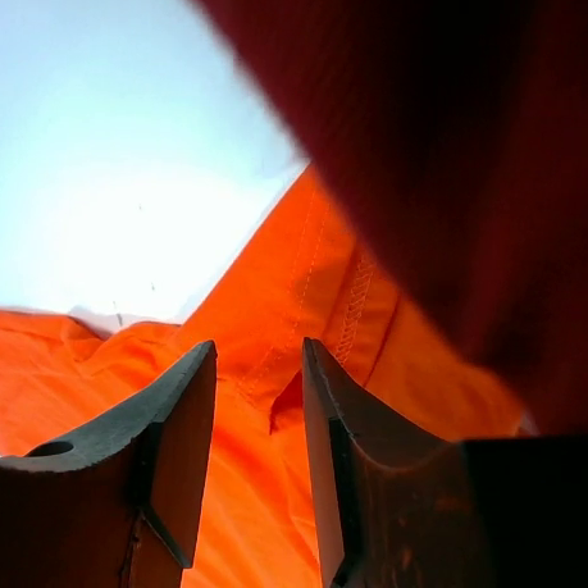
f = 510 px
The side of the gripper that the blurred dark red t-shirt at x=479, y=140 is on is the right.
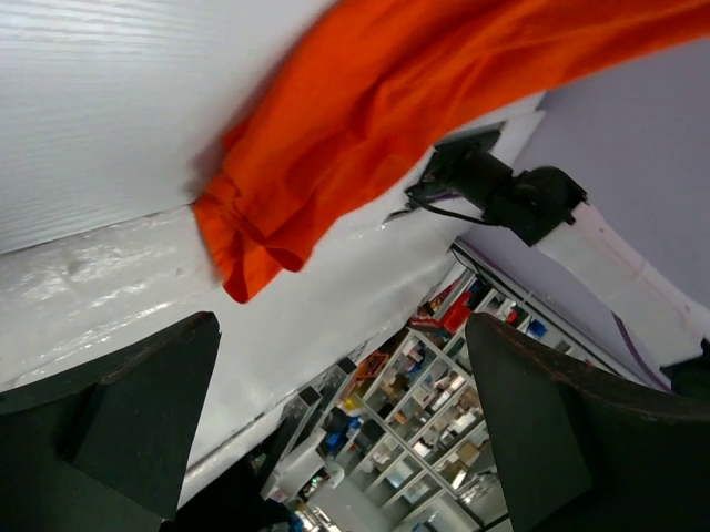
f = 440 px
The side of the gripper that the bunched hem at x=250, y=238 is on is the left.
